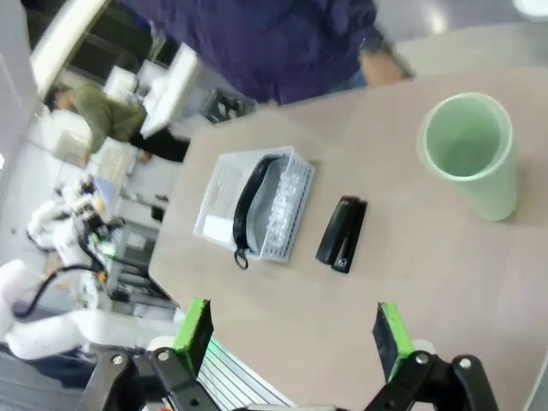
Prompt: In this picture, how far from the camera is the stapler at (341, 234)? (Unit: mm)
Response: 449 mm

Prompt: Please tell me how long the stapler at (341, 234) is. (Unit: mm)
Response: 112 mm

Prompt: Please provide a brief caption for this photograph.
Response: Gripper view of a tabletop in a robotics workspace

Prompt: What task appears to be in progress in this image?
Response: A gripper appears to be positioned over a table to manipulate the objects on it.

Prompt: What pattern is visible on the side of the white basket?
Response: A grid of small openings

